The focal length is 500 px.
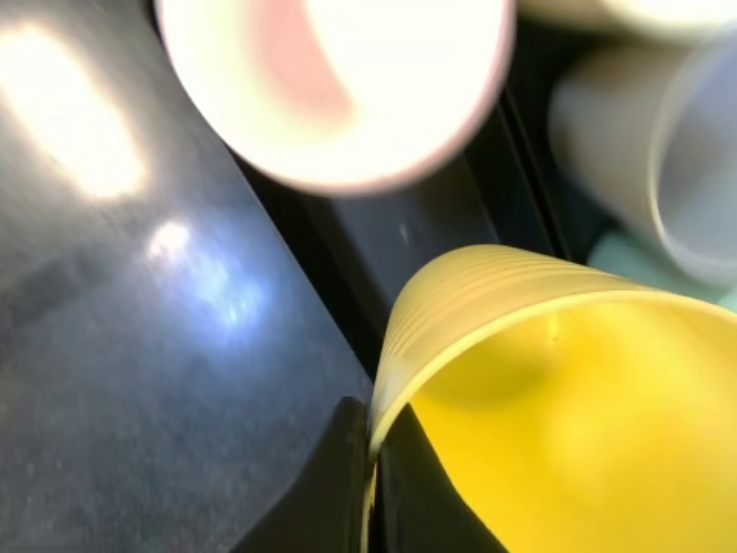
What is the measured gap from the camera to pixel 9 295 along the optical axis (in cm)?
20.2

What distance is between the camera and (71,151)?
0.614 ft

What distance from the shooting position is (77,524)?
0.249 metres

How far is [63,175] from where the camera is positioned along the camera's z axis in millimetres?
190

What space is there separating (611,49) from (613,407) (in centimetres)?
11.9

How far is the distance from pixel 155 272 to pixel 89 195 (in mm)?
40

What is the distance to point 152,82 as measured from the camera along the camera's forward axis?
0.604 ft

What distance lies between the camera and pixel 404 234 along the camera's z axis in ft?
0.730

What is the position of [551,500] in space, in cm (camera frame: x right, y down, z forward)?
(4.4, 5.3, 12.0)

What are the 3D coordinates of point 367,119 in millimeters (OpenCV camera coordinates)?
(0, -41, 129)

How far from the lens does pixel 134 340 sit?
8.62 inches

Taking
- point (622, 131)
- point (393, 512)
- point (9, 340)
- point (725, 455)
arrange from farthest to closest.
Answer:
point (9, 340) → point (622, 131) → point (725, 455) → point (393, 512)

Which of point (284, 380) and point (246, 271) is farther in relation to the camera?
point (284, 380)

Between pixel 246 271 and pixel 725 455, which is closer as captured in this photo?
pixel 725 455

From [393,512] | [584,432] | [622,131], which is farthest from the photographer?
[622,131]

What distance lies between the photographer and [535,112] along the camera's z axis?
20.9cm

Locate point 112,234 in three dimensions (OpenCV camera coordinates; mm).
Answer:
(-106, -18, 201)

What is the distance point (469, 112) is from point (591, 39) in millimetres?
104

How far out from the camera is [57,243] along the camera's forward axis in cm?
19.8

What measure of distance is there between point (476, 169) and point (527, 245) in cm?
4.5

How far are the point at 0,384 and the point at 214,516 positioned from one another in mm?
125

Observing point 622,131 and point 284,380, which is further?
point 284,380
